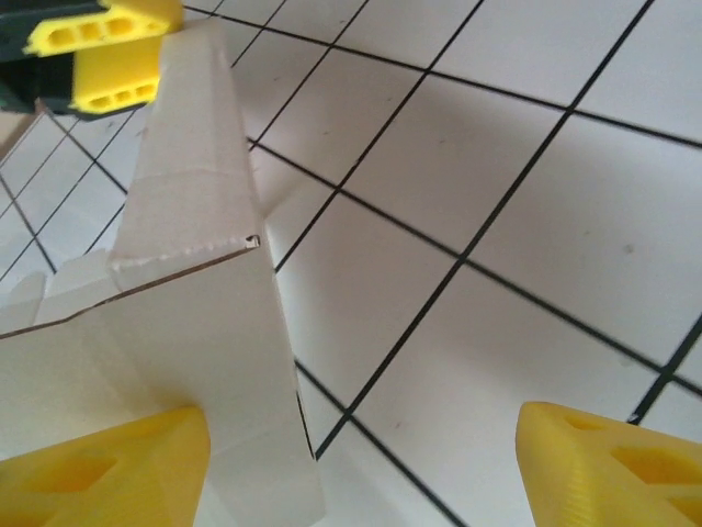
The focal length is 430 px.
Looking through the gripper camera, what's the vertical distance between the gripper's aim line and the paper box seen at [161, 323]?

3.2 cm up.

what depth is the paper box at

Approx. 7.2 cm.

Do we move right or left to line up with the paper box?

Left.

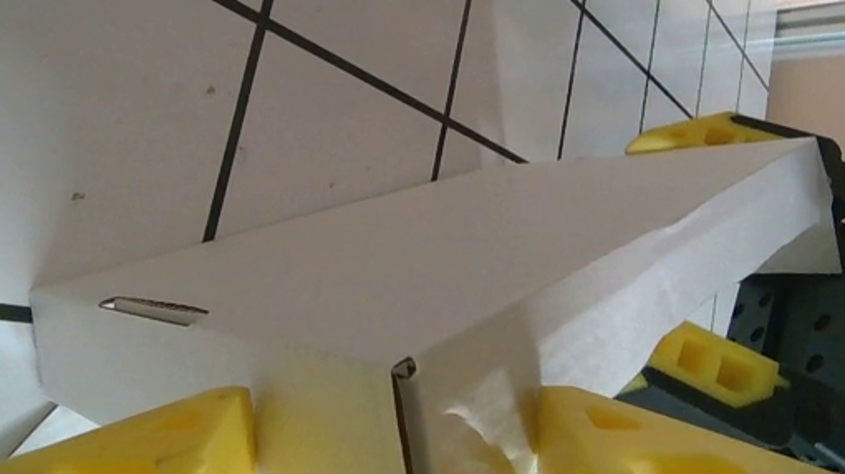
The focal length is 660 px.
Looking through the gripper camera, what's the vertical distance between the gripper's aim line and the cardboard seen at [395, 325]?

1.3 cm up.

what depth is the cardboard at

Approx. 9.2 cm.

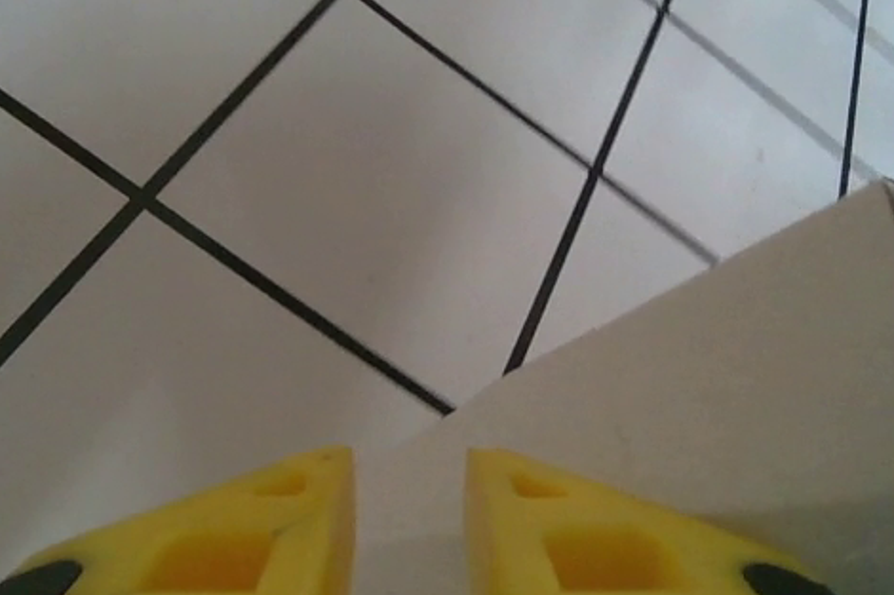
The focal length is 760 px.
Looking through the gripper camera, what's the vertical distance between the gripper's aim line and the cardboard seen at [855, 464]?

2.7 cm up.

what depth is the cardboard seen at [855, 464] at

Approx. 6.1 cm.

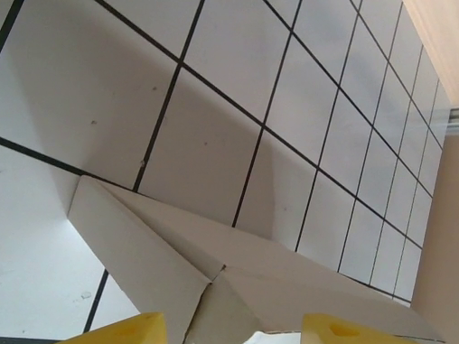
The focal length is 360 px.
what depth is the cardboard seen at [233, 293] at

Approx. 11.4 cm.

